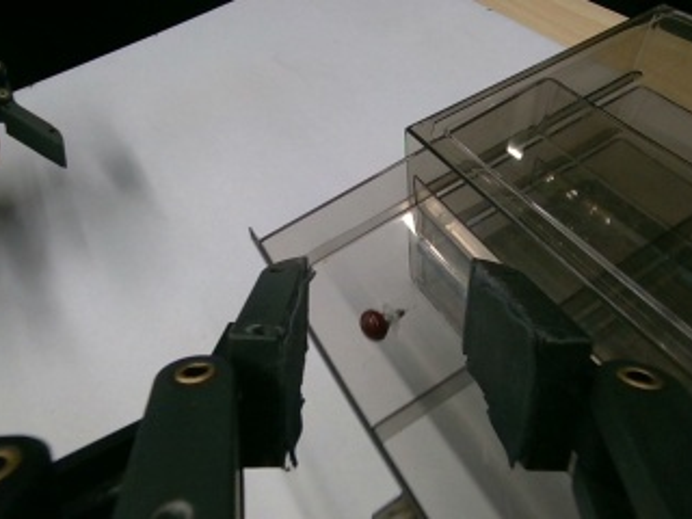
i need the depth for the small dark red bead @ <375, 323>
24.1 cm
i need the depth for the point at <366, 141>
32.3 cm
i need the depth for the point at <355, 63>
37.5 cm
i need the depth for the point at <368, 442>
21.2 cm
i need the depth for the point at <602, 76>
21.4 cm
i need the depth for the point at <533, 158>
20.1 cm
Tell me by how much the point at <27, 318> is farther from the camera than the point at <526, 221>.
13.6 cm
How far is the small dark red bead @ <375, 323> from the point at <526, 221>?
11.3 cm
